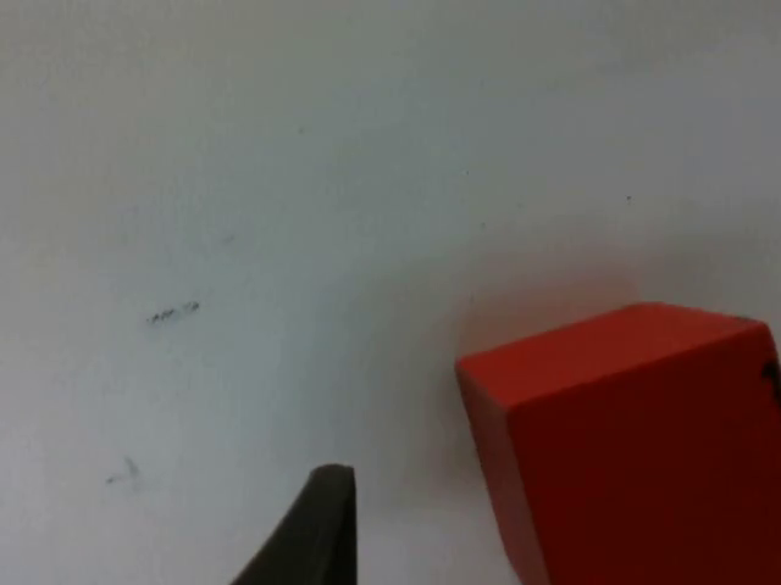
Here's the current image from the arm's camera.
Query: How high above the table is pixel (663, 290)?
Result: 0 millimetres
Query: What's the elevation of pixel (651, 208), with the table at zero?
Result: 0 millimetres
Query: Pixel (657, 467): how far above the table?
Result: 49 millimetres
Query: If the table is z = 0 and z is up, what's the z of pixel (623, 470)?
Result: 49 millimetres
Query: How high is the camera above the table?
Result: 167 millimetres
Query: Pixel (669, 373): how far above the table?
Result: 48 millimetres
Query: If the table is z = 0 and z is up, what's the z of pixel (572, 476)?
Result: 48 millimetres
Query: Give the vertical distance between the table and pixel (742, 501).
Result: 48 millimetres
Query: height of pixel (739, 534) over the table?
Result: 48 millimetres
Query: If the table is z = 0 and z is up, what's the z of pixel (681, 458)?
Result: 49 millimetres
